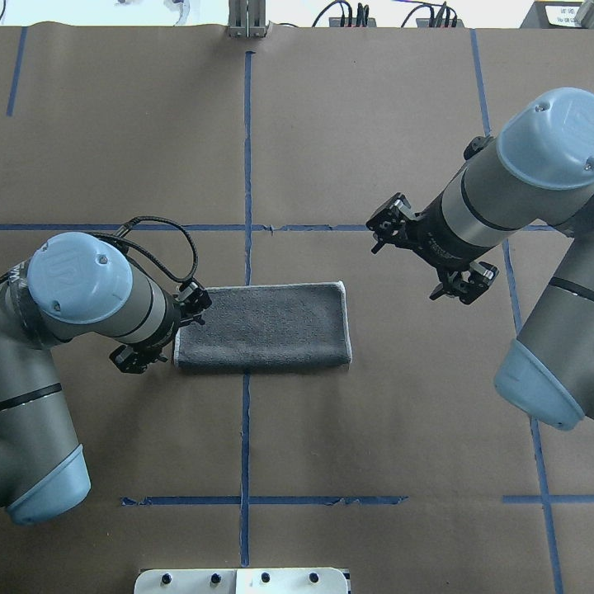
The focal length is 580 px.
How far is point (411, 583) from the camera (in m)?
0.72
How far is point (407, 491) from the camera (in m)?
0.76
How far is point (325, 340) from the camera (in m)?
0.82
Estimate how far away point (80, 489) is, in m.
0.52
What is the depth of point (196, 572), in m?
0.71
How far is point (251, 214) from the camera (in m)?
0.91
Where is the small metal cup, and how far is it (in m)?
(592, 14), 1.077 m
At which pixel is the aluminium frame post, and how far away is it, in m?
(247, 19), 0.992 m
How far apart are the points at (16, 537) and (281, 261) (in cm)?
51.9
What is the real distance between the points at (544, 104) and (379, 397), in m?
0.48
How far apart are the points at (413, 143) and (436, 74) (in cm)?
15.1
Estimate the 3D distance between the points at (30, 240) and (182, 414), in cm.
36.3
